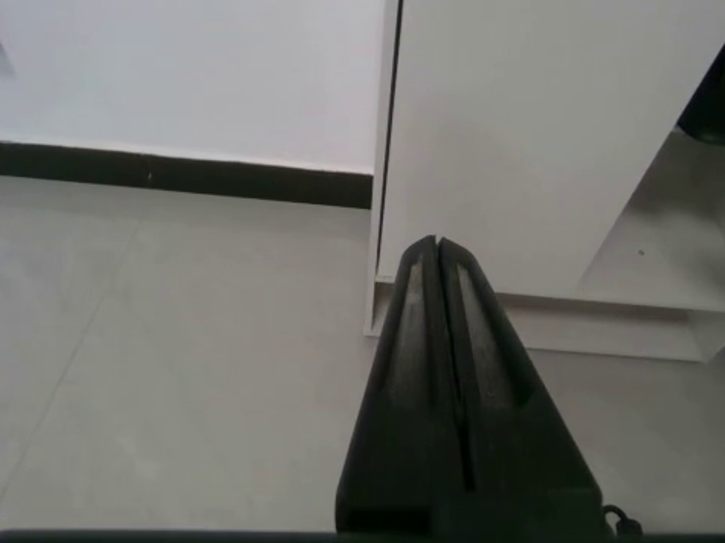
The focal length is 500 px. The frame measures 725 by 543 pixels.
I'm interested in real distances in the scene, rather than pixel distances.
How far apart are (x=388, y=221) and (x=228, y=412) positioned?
0.775 feet

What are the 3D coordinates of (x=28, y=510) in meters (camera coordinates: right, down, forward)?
(-0.270, 0.194, 0.417)

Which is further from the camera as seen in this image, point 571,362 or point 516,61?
point 571,362

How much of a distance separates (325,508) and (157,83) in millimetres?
446

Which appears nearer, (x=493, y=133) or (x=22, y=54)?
(x=493, y=133)

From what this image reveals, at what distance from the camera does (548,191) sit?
13.73 inches

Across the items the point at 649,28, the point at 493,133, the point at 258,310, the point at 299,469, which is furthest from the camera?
the point at 258,310

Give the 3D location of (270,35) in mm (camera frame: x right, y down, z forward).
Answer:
(-86, -225, 481)

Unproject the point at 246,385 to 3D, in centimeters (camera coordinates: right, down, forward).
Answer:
(-11.0, 10.8, 48.3)

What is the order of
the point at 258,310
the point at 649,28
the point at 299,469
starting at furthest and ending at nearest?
1. the point at 258,310
2. the point at 299,469
3. the point at 649,28

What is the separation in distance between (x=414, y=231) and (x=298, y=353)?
0.194 m

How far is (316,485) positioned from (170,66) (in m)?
0.428

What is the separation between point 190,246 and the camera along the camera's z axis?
0.577 meters

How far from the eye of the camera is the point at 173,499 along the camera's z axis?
0.422m

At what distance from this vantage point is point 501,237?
38.7cm

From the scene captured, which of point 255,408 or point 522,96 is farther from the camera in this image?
point 255,408

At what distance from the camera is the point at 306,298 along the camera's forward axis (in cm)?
54.3

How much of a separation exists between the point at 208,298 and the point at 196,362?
75 mm

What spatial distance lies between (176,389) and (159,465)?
0.070 meters

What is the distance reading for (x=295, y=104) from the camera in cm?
53.1

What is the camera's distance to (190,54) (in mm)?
502

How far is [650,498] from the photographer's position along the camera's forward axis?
1.415 feet

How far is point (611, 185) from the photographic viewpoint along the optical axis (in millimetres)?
339
